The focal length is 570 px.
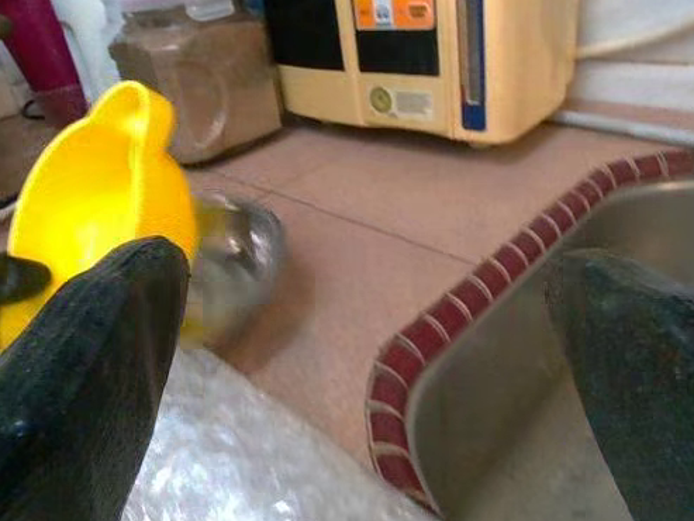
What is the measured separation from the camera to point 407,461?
218mm

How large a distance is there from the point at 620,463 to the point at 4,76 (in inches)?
33.12

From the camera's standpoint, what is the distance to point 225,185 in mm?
441

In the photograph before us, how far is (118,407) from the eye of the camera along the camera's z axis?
0.071 metres

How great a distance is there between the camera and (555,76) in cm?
40.6

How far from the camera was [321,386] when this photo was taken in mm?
246

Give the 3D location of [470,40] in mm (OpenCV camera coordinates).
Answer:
(78, -140, 355)

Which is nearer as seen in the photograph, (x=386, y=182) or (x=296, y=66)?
(x=386, y=182)

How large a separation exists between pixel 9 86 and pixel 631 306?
83.7cm

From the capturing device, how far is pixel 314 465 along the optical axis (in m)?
0.163

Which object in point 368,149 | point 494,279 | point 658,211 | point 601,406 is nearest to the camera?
point 601,406

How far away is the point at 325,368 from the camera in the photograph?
255mm

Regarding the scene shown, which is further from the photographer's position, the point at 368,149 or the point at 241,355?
the point at 368,149

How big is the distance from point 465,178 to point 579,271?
31.0 cm

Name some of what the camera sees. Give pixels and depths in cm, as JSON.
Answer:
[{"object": "yellow bowl", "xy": [97, 196], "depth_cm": 30.5}]

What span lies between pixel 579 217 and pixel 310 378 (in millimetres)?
203

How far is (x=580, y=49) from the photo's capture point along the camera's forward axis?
0.463 metres

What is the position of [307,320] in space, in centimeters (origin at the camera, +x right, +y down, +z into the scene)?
(-2.0, 3.0, 28.5)
